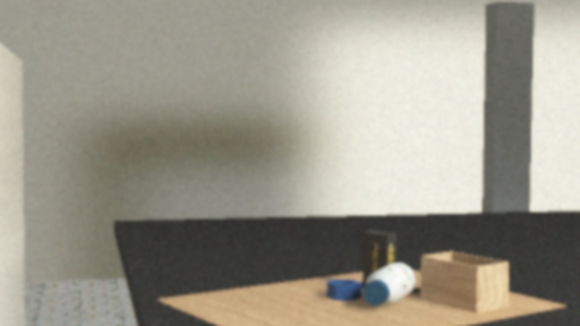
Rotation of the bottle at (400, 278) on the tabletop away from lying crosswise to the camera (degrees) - 65°
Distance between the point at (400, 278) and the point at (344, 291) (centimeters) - 7.4 cm
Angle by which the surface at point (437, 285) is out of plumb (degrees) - 0°
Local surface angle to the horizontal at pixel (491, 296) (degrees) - 90°
